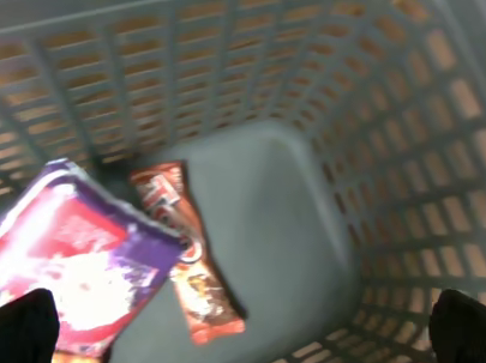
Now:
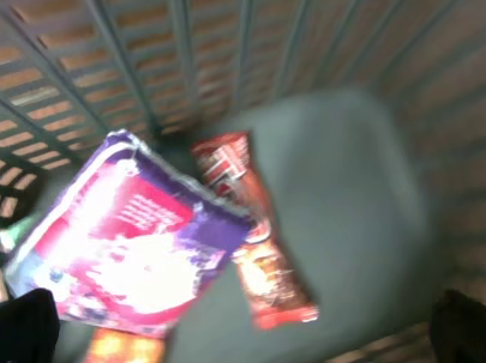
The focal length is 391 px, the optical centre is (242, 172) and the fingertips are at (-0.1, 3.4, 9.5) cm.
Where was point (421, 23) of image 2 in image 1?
[326, 66]
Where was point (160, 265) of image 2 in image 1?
[96, 282]
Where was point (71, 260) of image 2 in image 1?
[9, 278]
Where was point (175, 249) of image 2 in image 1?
[110, 267]
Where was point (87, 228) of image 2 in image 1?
[25, 248]
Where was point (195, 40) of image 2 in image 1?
[127, 80]
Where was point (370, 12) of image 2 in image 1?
[280, 57]
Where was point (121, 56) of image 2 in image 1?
[61, 94]
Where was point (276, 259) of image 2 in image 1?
[205, 278]
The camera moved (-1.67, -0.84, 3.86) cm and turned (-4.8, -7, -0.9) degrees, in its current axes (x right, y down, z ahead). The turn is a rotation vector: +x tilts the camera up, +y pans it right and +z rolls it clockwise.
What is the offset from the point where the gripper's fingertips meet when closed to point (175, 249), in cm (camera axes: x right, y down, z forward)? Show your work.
Same point in image 1: (110, 267)
Lens distortion: small
Corrected for the turn = (110, 267) rotated by (4.8, 7, 0.9) degrees = (162, 229)
Disparity in y = 229 - 249 = -20 px
Pixels from centre = 229 - 172 = 57 px
Depth = (focal length · move down - pixels from centre · move ahead) / disparity = (391 · (-0.84) - 57 · 3.86) / (-20) = (-328.44 - 220.02) / (-20) = -548.46 / (-20) = 27.4 cm
Right of the camera = (x - centre x) · depth / focal length = (175 - 242) · 27.4 / 391 = -4.7 cm
Down from the camera = (y - centre y) · depth / focal length = (249 - 172) · 27.4 / 391 = 5.4 cm
Offset = (right, down, depth) - fingertips = (-4.7, 5.4, 27.4) - (-0.1, 3.4, 9.5) = (-4.6, 2.0, 17.9) cm
Is that point where the fingertips would close? no
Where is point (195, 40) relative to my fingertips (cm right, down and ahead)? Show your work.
Same point in image 1: (127, 80)
Lens distortion: small
Corrected for the turn = (127, 80) rotated by (4.8, 7, 0.9) degrees = (177, 46)
Disparity in x = 177 - 195 = -18 px
Pixels from centre = 177 - 242 = -65 px
Depth = (focal length · move right - pixels from centre · move ahead) / disparity = (391 · (-1.67) - (-65) · 3.86) / (-18) = (-652.97 - (-250.9)) / (-18) = -402.07 / (-18) = 22.3 cm
Right of the camera = (x - centre x) · depth / focal length = (195 - 242) · 22.3 / 391 = -2.7 cm
Down from the camera = (y - centre y) · depth / focal length = (40 - 172) · 22.3 / 391 = -7.5 cm
Offset = (right, down, depth) - fingertips = (-2.7, -7.5, 22.3) - (-0.1, 3.4, 9.5) = (-2.6, -10.9, 12.8) cm
Is that point where the fingertips would close? no
